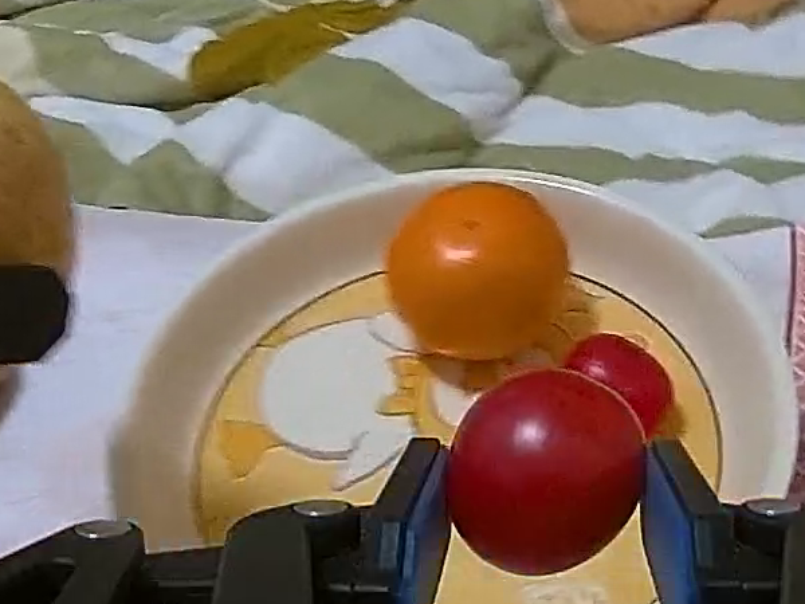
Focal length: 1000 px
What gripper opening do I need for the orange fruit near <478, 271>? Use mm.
about 57 millimeters
